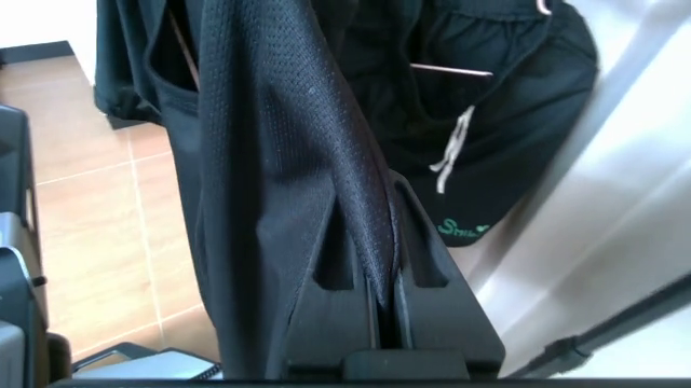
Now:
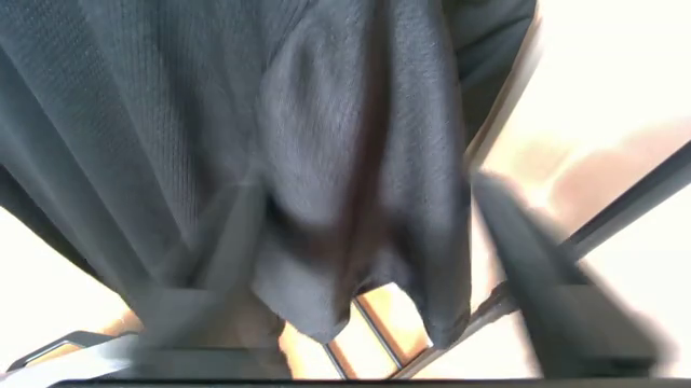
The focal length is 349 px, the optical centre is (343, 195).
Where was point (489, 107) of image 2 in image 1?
[542, 167]
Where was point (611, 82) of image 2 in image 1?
[669, 155]
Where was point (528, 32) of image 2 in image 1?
[586, 104]
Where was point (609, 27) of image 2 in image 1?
[668, 107]
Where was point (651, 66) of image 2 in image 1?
out of view
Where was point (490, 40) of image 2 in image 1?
[549, 109]
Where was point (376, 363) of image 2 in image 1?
out of view
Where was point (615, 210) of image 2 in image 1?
[682, 287]
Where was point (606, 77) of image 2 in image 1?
[663, 150]
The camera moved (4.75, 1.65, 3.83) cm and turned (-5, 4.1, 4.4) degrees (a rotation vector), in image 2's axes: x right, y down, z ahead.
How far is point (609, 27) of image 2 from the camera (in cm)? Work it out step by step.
In image 1: (668, 107)
Lens distortion: small
Without the rotation = (668, 107) rotated by (5, -4.1, -4.4) degrees = (624, 57)
Disparity in y = 57 − 27 = 30 px
Pixels from centre = 57 − 195 = -138 px
Depth = (focal length × move down − pixels from centre × move ahead) ÷ disparity = (349 × 1.65 − (-138) × 3.83) ÷ 30 = (575.85 − (-528.54)) ÷ 30 = 1104.39 ÷ 30 = 36.8 cm
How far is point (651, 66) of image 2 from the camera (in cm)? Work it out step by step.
In image 1: out of view, so can't triangulate
Depth ≈ 37.7 cm
